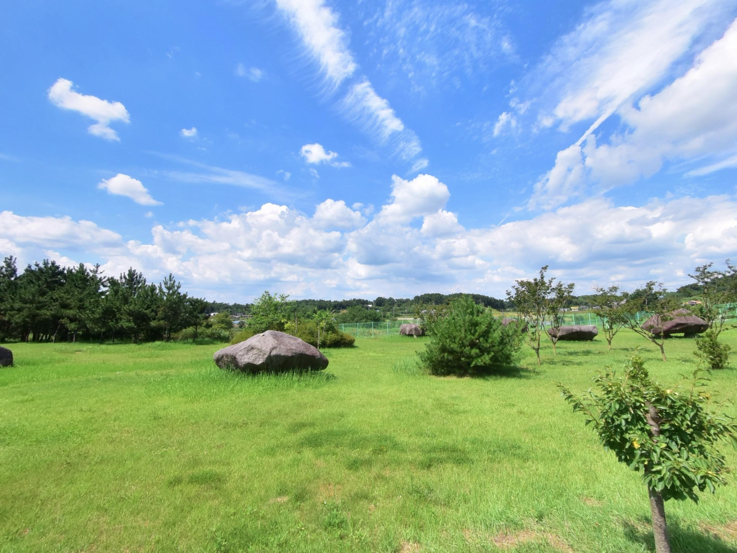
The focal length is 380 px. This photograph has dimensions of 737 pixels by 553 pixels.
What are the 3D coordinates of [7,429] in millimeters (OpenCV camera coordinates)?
(-6067, 2577, 6323)

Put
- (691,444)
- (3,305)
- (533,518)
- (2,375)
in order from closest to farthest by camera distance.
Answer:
(691,444)
(533,518)
(2,375)
(3,305)

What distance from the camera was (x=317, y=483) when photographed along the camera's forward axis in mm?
4247

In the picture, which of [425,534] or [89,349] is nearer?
[425,534]

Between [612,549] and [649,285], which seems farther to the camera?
[649,285]

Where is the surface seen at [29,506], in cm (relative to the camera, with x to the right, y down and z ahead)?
(-340, 231, 377)

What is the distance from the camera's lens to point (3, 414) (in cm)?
729

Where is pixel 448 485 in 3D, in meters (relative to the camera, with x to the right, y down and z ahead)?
(0.88, 2.30, 4.10)

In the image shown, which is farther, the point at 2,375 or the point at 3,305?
the point at 3,305

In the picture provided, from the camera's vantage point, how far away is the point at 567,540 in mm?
3039

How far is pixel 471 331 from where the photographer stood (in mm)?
11676

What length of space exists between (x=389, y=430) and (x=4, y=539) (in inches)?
179

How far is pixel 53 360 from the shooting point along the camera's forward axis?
52.4ft

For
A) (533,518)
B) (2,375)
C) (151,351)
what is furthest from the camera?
(151,351)

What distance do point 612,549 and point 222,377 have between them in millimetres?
10125

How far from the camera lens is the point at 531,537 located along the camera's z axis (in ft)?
10.3

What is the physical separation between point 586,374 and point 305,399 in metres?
8.31

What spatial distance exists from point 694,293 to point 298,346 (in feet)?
55.5

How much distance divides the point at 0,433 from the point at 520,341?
41.9 feet

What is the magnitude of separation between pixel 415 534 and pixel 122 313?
31546 millimetres

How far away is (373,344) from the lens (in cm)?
2838

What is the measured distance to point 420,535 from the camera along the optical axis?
3.19 m

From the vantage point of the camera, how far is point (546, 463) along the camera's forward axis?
462cm
